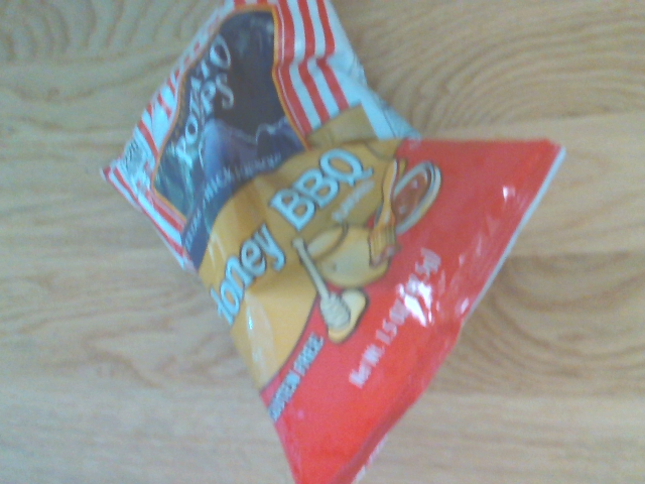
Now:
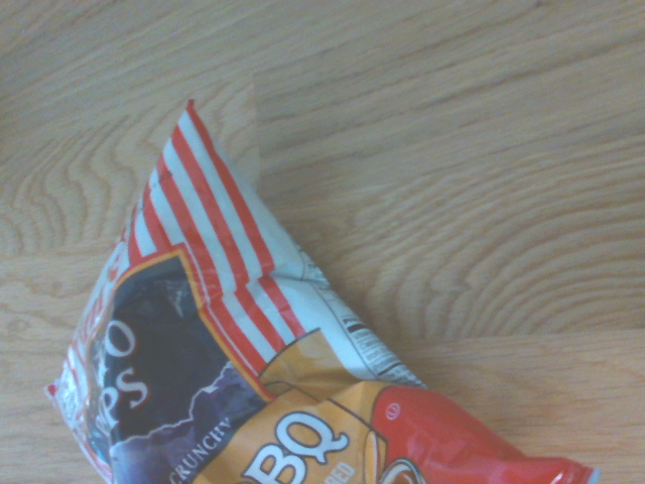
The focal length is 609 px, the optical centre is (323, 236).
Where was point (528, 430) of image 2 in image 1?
hidden
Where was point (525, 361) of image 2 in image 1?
hidden
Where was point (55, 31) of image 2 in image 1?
out of view
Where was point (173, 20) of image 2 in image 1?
out of view
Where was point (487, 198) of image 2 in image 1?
[467, 27]
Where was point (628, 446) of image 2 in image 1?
[548, 193]
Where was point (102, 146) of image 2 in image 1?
out of view
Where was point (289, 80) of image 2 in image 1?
out of view
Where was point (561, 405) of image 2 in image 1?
hidden
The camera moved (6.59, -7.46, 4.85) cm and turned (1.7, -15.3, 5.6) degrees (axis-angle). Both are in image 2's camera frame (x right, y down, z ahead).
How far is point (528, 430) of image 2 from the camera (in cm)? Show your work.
Match in image 1: hidden, so can't triangulate
Depth ≈ 16.9 cm
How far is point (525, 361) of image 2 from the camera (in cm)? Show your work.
Match in image 1: hidden, so can't triangulate
Depth ≈ 17.1 cm
